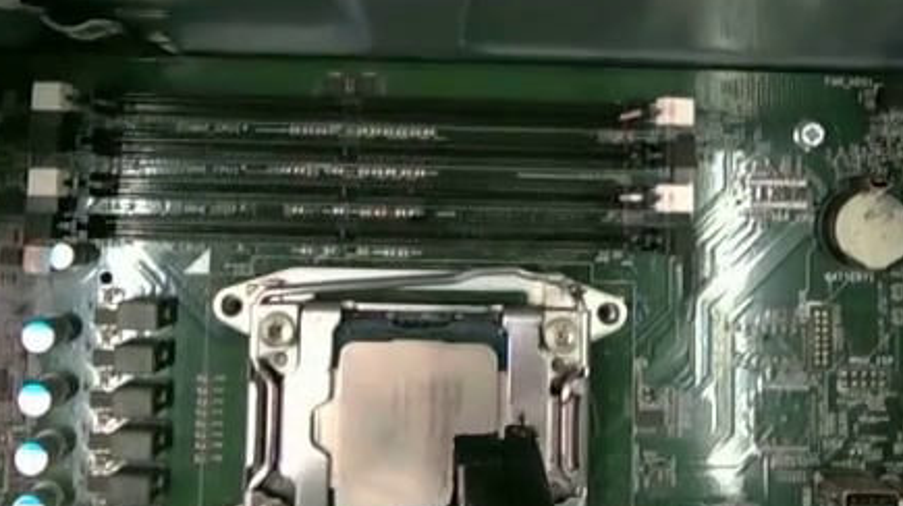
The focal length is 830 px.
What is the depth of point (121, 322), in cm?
19.8
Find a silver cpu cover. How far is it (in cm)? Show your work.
Position in the image: (378, 366)
Endpoints: (250, 411), (586, 411)
Span in the image = 586 - 250 = 336 px
Actual span ≈ 8.1 cm
Depth = focal length × actual span / span in the image = 830 × 8.1 / 336 = 20.0 cm
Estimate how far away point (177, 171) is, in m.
0.206
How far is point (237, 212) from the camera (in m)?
0.206
